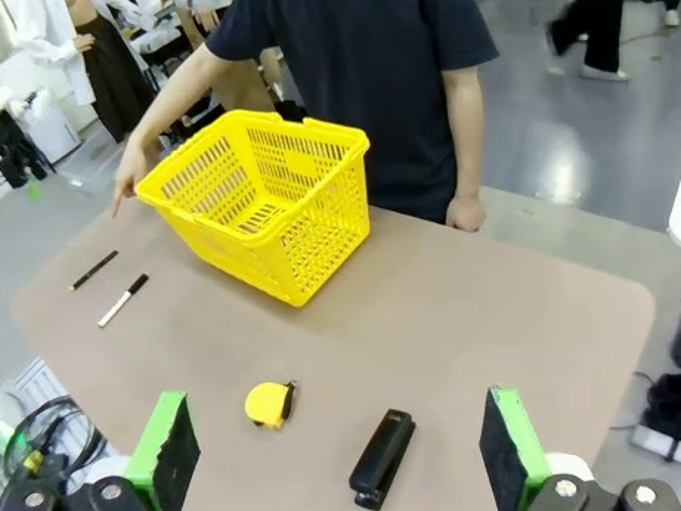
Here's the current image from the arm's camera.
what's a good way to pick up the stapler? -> grip it across its narrow sides
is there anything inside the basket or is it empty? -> the basket looks empty.
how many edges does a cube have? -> a cube has 12 edges.
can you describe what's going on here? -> a person in a dark t-shirt is standing at a brownish table with a yellow plastic basket on it. two pens or markers, a yellow tape measure and a black stapler are also laid out on the table. green-and-black gripper jaws show at the bottom, and other people are in the background.
Estimate depth: the spot at pixel [473, 431]. Report lengths in meters. A rough figure will do. -> 0.6
How far away does the basket at pixel [260, 200] sit from the point where this was shot in meters? A rough figure will do. -> 1.1
Estimate the camera's range to the spot at pixel [467, 146]. Report lengths in meters. A rough figure will do. -> 0.9
